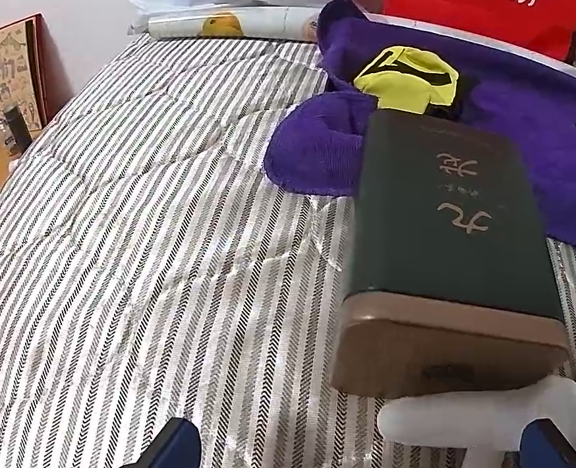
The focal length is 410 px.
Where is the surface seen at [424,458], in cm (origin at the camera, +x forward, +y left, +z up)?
(13.9, -5.3, -9.0)

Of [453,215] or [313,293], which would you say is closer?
[453,215]

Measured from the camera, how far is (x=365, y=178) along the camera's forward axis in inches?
6.26

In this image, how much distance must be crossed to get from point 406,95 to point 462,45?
0.448ft

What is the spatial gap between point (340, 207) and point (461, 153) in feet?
0.27

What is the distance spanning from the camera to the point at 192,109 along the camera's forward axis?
1.003 feet

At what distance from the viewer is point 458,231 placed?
0.439ft

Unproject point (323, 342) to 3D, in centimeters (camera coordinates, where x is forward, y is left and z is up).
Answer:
(17.6, -1.6, -4.8)

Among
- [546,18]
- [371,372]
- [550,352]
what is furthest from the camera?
[546,18]

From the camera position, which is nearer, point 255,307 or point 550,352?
point 550,352

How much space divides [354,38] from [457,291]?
0.28m

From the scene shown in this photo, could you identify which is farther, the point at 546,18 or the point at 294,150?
the point at 546,18

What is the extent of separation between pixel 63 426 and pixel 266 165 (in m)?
0.17

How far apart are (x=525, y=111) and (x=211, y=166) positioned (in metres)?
0.27

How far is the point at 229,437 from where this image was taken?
0.15 metres

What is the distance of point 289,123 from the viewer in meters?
0.23

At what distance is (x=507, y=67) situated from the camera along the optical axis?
1.077 feet

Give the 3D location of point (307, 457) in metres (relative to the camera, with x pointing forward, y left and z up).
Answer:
(0.143, -0.005, -0.087)

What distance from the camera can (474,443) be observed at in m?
0.12

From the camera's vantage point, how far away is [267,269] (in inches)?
7.99

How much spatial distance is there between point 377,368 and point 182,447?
73 millimetres

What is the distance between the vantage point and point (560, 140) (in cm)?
27.9

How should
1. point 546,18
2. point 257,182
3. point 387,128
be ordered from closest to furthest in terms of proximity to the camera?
point 387,128, point 257,182, point 546,18
